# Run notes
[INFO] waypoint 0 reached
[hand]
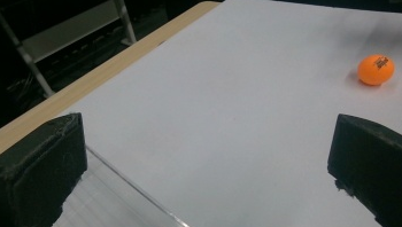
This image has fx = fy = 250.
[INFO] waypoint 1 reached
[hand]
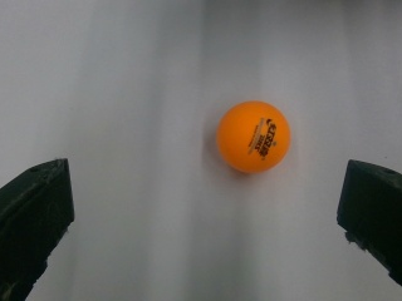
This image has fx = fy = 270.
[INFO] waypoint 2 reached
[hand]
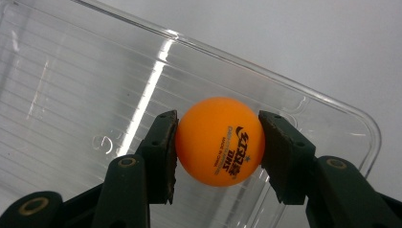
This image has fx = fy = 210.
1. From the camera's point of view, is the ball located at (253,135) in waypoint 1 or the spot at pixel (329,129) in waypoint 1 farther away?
It's the spot at pixel (329,129) in waypoint 1.
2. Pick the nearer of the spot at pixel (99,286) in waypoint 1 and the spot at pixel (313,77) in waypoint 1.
The spot at pixel (99,286) in waypoint 1 sits closer.
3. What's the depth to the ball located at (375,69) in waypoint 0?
Its depth is about 33.3 centimetres.
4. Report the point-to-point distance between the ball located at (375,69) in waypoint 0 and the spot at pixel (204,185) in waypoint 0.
About 26.7 centimetres apart.
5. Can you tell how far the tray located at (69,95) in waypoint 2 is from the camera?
16.7 centimetres from the camera.
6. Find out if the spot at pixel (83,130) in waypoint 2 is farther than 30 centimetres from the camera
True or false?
False
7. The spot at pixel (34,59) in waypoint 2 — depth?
17.0 centimetres from the camera.
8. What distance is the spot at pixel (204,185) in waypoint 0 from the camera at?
27.6 centimetres from the camera.
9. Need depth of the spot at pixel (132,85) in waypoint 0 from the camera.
The spot at pixel (132,85) in waypoint 0 sits about 42.8 centimetres away.
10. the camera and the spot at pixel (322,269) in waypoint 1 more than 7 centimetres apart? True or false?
True
